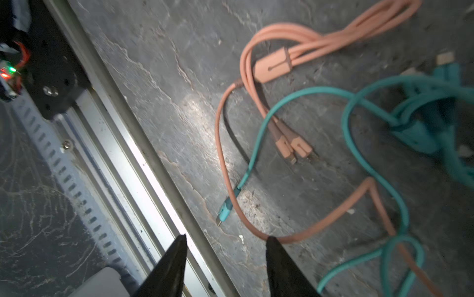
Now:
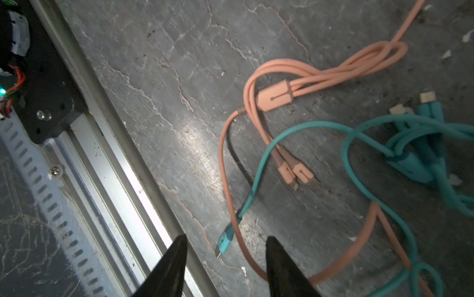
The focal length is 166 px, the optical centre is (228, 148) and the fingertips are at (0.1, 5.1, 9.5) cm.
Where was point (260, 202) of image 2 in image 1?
[257, 175]
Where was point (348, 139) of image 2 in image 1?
[349, 106]
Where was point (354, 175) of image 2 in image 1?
[354, 147]
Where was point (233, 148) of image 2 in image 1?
[231, 120]
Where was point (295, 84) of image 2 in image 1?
[294, 51]
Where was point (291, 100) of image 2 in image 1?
[290, 70]
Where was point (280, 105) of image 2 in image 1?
[278, 75]
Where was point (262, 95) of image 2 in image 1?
[259, 65]
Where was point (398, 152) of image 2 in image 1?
[403, 120]
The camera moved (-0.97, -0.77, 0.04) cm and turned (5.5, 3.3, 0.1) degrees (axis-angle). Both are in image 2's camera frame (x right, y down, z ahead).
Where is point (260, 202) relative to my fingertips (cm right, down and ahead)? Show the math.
Match in image 1: (257, 175)
Lens distortion: small, but non-square pixels can throw off triangulation
Depth by eye ~ 13.6 cm
Right of the camera ~ 2.6 cm
Down from the camera ~ 4.1 cm
From the fingertips = (right, down, depth) - fingertips = (2.6, 4.1, 13.6) - (0.1, 5.1, 9.5) = (2.5, -1.0, 4.1) cm
Between the fingers? no
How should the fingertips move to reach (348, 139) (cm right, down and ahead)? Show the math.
Match in image 1: (349, 106)
Lens distortion: small
With the camera's turn undone = (349, 106) rotated by (-5.5, -3.3, -0.1) degrees = (333, 124)
Disparity in x = 333 - 348 = -15 px
Pixels from centre = 333 - 228 = 105 px
Depth = (focal length * move right - pixels from centre * move ahead) / disparity = (166 * (-0.97) - 105 * 0.04) / (-15) = (-161.02 - 4.2) / (-15) = -165.22 / (-15) = 11.0 cm
Right of the camera = (x - centre x) * depth / focal length = (348 - 228) * 11.0 / 166 = 8.0 cm
Down from the camera = (y - centre y) * depth / focal length = (139 - 148) * 11.0 / 166 = -0.6 cm
From the fingertips = (right, down, depth) - fingertips = (8.0, -0.6, 11.0) - (0.1, 5.1, 9.5) = (7.9, -5.7, 1.5) cm
Between the fingers? no
